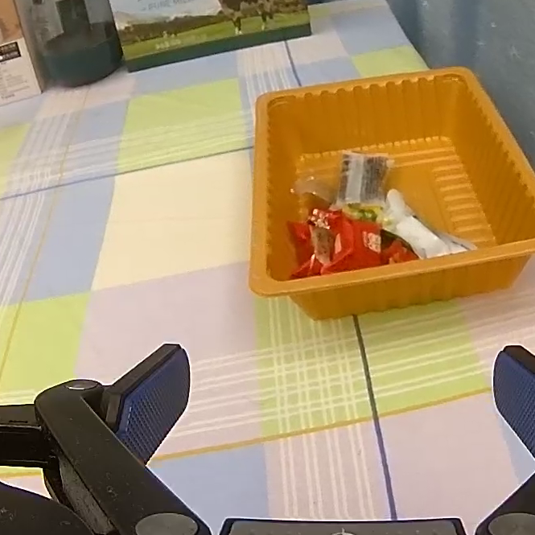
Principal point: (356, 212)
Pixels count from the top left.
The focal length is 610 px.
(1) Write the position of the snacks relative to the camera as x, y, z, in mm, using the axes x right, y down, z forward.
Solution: 13, 14, 449
